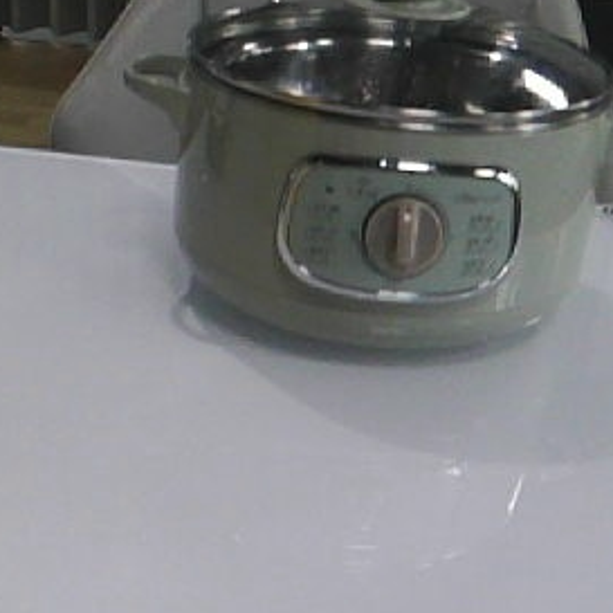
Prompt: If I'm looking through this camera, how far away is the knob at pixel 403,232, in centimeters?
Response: 54.5 centimeters.

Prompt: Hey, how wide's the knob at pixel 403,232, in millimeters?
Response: 40 millimeters.

